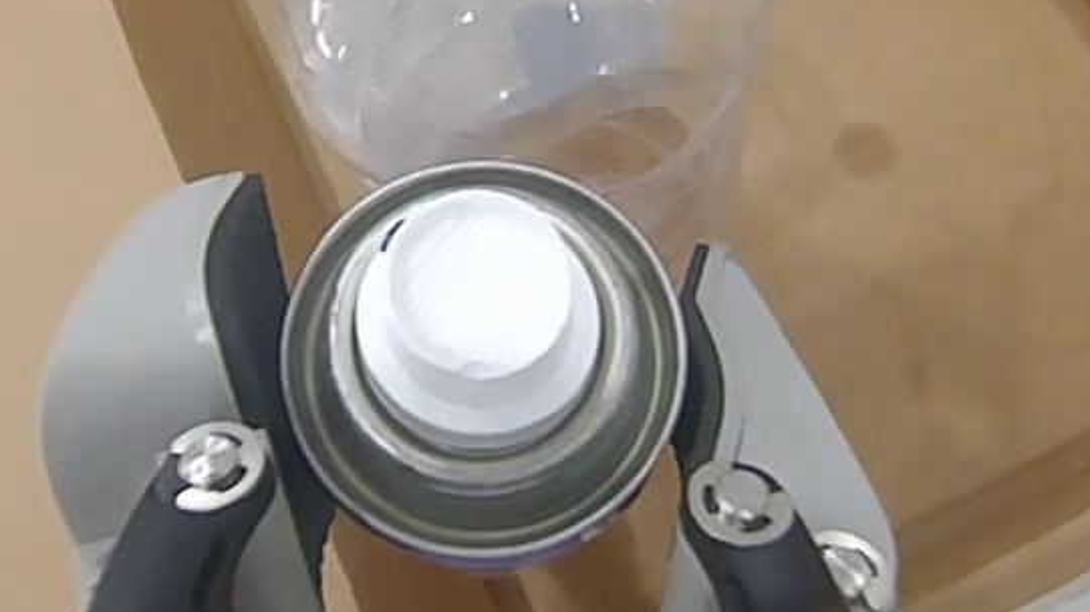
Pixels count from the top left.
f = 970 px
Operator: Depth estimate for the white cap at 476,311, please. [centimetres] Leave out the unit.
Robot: 10.7
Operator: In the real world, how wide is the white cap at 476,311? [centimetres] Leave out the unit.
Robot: 2.8
